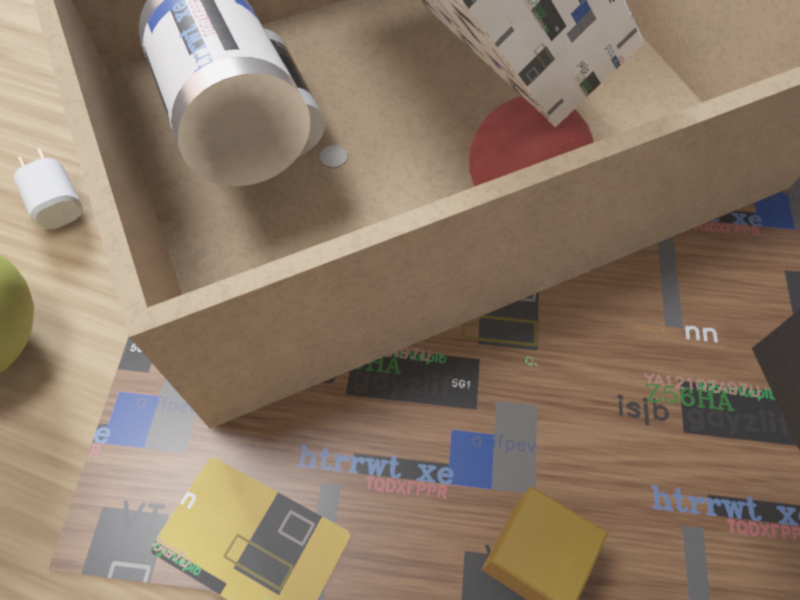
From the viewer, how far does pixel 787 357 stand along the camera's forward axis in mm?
201

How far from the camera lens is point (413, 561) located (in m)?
0.319

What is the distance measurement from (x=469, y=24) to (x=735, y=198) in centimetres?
21.0

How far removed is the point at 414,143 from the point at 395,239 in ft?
0.631

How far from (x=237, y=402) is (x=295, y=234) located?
4.69 inches

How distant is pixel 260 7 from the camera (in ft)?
1.583

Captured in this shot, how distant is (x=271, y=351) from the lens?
304 millimetres

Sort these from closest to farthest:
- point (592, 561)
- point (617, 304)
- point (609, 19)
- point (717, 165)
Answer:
point (592, 561) < point (609, 19) < point (717, 165) < point (617, 304)

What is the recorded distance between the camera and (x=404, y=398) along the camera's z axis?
14.10 inches

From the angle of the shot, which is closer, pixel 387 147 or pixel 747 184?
pixel 747 184

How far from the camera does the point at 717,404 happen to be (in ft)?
1.174

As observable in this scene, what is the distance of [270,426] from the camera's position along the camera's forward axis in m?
0.350

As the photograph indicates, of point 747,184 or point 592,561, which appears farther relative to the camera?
point 747,184

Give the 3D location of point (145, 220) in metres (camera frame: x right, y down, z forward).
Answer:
(-0.139, -0.043, 0.350)

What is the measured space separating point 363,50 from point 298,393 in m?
0.272

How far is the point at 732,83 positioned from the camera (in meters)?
0.429

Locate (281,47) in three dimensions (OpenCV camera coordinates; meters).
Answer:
(-0.079, -0.167, 0.425)
